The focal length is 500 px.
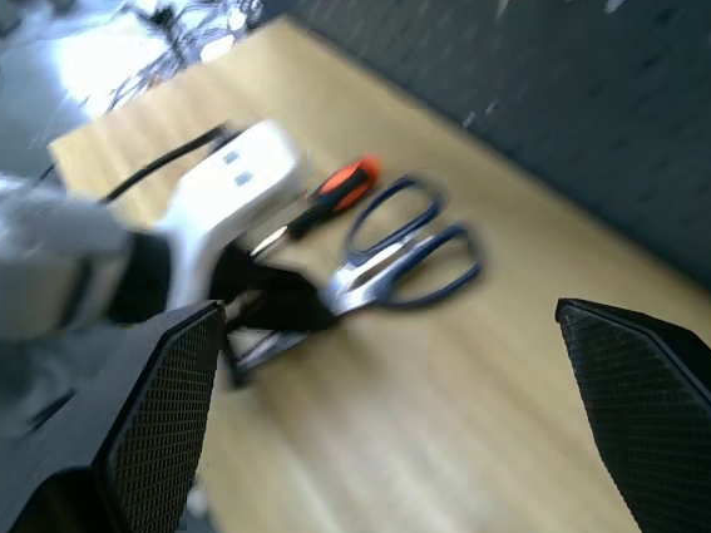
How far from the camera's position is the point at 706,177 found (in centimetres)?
23.9

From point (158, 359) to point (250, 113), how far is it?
418 mm

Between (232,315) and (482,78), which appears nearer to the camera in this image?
(232,315)

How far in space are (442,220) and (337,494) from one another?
0.614ft

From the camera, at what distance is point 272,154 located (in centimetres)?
21.9

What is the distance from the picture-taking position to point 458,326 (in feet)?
0.972

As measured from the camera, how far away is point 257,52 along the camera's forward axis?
1.695 feet

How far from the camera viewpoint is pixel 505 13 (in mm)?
281

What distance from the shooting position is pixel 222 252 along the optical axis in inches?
9.26

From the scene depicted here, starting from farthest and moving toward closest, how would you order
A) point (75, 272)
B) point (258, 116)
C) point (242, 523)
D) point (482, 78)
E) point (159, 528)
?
point (258, 116) > point (482, 78) > point (242, 523) > point (75, 272) > point (159, 528)

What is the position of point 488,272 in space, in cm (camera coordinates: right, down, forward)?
(8.3, 0.4, 31.4)

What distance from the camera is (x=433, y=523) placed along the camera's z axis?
24.1 centimetres

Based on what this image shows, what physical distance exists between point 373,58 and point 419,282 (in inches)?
8.95

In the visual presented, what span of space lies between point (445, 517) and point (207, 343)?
19.8 centimetres

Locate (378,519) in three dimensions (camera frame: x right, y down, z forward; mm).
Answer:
(11, 127, 246)

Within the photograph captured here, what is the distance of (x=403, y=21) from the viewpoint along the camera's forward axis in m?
0.369

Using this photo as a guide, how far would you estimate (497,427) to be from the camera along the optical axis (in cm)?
26.0

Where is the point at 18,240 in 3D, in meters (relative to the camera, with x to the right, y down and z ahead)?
(-0.121, -0.009, 0.172)

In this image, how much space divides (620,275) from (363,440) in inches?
7.09

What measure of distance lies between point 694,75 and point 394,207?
18.8 cm

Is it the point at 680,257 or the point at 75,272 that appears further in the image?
the point at 680,257

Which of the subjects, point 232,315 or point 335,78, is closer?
point 232,315

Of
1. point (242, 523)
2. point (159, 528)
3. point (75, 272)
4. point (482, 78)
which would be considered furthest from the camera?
point (482, 78)
